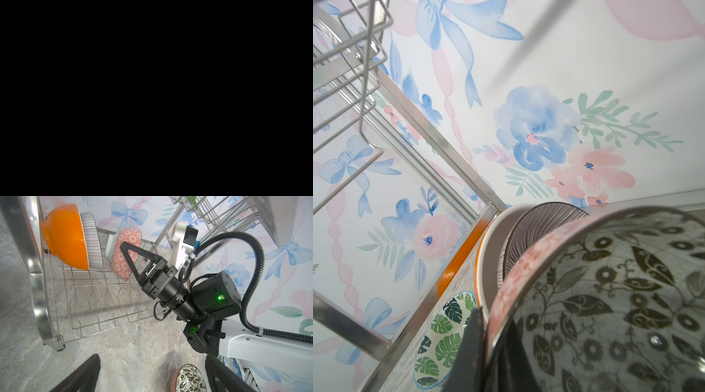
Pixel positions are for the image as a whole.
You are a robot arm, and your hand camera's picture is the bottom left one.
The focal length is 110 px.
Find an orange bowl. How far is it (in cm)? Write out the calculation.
Pixel: (66, 238)
Opposite edges: (47, 243), (83, 235)
Size in the image = √((83 − 47)² + (243 − 235)²) = 37 px
Physical size ≈ 6.8 cm
Distance from the camera = focal length × physical size ÷ size in the image = 110 × 6.8 ÷ 37 = 20.2 cm
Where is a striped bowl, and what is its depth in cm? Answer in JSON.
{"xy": [92, 240], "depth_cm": 20.7}
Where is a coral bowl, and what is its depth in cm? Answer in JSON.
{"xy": [118, 263], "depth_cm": 22.2}
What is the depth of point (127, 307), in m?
0.344
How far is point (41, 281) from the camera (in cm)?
12.8
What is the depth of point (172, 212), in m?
0.492
